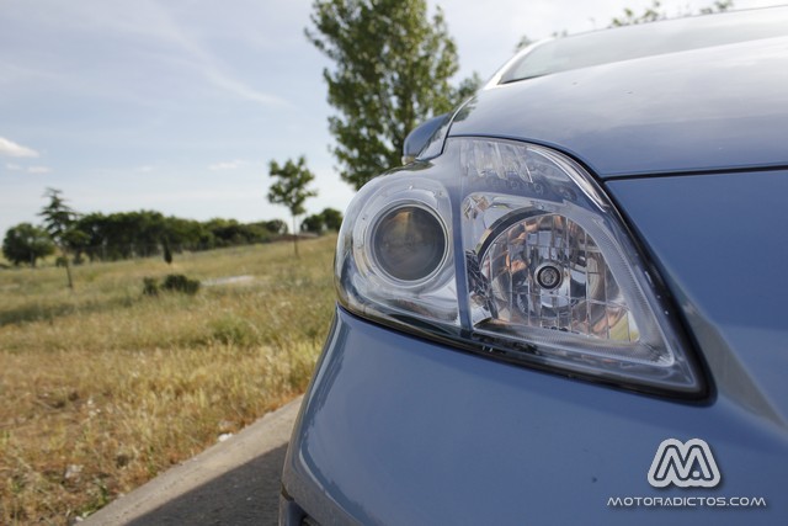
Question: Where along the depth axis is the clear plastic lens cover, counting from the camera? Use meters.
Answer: 0.822 m

